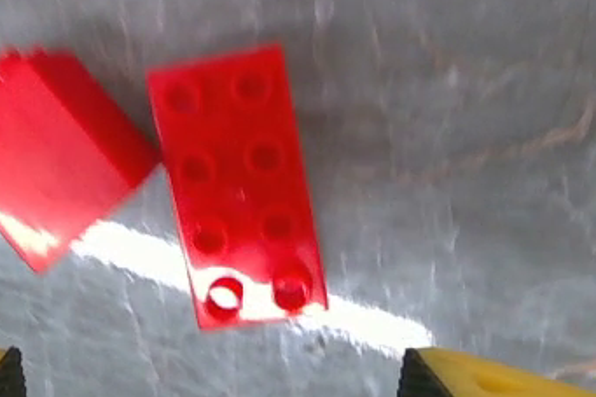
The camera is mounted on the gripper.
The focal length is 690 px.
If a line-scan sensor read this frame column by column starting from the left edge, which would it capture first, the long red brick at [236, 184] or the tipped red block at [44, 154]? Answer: The tipped red block
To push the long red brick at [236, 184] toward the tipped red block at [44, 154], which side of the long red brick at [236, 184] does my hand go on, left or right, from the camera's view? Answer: Right
